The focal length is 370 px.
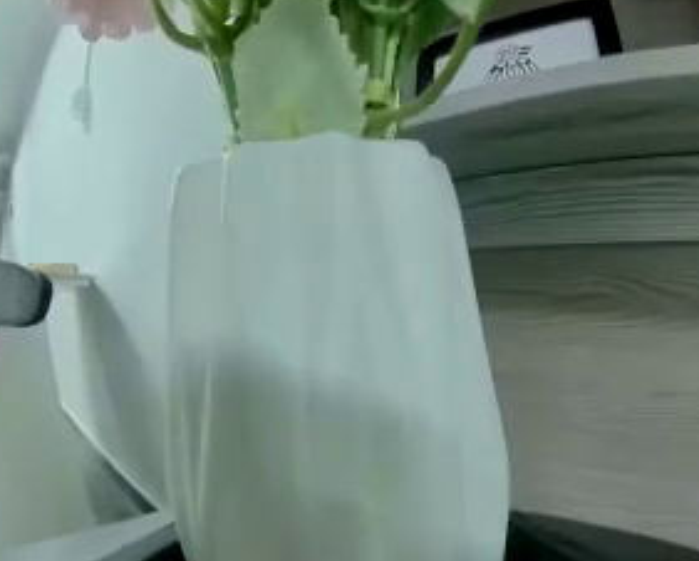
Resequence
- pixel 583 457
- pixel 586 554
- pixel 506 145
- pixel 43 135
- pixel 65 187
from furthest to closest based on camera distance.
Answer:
pixel 43 135, pixel 65 187, pixel 583 457, pixel 506 145, pixel 586 554

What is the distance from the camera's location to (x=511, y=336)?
0.265m

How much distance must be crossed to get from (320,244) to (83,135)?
1.316m

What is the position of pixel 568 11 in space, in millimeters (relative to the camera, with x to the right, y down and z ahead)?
(152, -198, 221)

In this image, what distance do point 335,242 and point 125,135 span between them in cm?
94.3

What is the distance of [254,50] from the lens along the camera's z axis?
9.2cm

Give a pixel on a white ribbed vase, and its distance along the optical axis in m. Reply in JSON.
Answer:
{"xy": [338, 480], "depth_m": 0.071}

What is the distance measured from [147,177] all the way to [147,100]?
0.567ft

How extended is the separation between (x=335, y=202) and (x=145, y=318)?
31.87 inches

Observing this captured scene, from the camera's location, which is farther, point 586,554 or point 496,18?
point 496,18

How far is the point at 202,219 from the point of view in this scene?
0.084 meters

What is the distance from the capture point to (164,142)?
666 millimetres

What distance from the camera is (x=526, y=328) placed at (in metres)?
0.257

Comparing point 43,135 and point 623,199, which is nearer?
point 623,199

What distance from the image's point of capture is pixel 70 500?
25.17 inches

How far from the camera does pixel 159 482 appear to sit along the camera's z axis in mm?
816

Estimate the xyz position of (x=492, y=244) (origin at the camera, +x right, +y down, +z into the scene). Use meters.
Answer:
(0.106, -0.028, 0.270)

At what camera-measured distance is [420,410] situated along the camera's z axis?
0.075 m
